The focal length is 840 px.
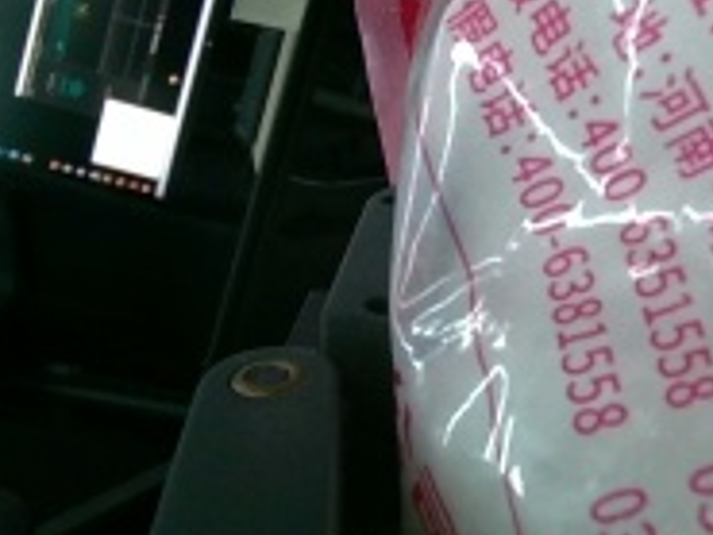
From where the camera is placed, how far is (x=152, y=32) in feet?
5.395

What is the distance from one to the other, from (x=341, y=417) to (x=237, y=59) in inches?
65.39

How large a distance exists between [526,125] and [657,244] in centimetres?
1.8

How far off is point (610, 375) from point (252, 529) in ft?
0.100

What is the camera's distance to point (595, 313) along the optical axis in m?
0.070

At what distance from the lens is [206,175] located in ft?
5.779

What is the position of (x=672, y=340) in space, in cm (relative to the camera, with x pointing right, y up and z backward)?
(2.6, -0.6, -6.6)

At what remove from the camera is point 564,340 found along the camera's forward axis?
71mm

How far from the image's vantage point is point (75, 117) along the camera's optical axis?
1699mm

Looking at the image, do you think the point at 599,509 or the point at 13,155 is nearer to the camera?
the point at 599,509

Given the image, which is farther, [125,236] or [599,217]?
[125,236]

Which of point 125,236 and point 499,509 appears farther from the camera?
point 125,236

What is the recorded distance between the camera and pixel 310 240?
7.038 ft

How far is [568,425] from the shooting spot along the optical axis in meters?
0.069

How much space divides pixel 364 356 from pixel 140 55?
166.4 centimetres

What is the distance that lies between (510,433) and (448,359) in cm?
1.0

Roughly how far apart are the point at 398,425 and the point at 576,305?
2.3 cm

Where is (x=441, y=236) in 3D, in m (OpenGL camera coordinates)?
(0.009, 0.003, -0.083)

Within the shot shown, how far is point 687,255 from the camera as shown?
67 millimetres

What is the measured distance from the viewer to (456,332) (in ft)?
0.260

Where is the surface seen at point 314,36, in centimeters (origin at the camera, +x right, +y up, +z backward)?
(-5.2, 31.5, -116.5)
